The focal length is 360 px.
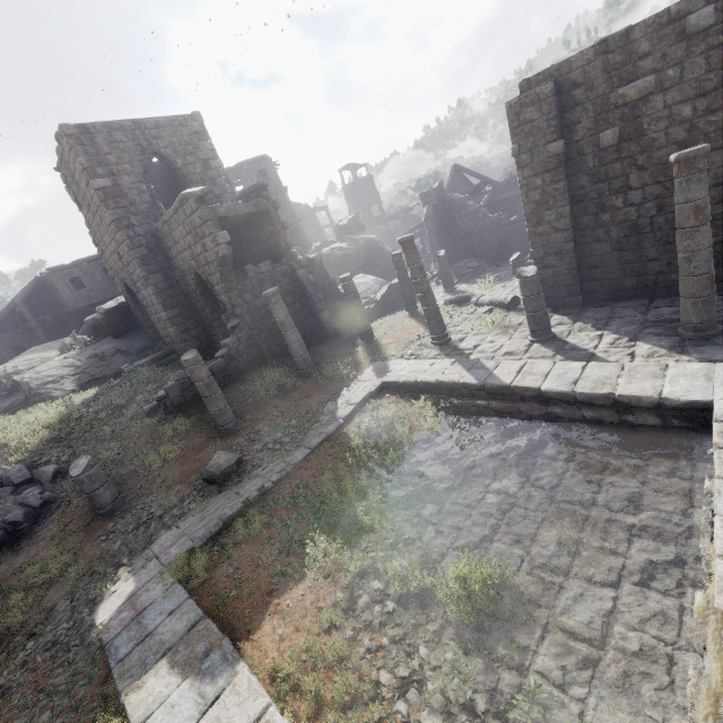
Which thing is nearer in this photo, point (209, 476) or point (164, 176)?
point (209, 476)

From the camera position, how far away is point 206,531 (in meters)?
7.67

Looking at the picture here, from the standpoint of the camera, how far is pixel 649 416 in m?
6.76

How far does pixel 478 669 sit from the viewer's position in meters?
4.23

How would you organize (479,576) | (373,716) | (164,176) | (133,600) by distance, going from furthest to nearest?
1. (164,176)
2. (133,600)
3. (479,576)
4. (373,716)

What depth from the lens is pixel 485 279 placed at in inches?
723

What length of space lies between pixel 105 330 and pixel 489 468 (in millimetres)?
23396

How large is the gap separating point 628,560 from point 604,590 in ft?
1.83

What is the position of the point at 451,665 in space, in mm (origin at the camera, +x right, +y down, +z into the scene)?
(1080, 3662, 4348)

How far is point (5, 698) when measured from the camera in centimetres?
556

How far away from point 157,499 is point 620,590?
956 centimetres

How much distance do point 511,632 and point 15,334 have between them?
37204mm

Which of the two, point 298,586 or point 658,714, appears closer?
point 658,714

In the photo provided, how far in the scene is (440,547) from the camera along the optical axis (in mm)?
5910

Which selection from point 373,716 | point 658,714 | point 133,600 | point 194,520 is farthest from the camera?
point 194,520

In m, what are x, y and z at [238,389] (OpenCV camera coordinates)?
(-4.42, 1.00, 13.04)

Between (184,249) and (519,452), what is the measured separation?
46.6ft

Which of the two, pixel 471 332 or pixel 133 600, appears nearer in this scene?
pixel 133 600

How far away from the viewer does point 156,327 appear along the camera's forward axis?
19.1m

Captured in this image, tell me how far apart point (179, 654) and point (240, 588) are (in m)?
1.29

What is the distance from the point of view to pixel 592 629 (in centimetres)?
420

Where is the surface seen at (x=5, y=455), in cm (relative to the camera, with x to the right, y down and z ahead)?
(-1177, 311, 1194)

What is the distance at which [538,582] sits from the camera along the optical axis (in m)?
4.88
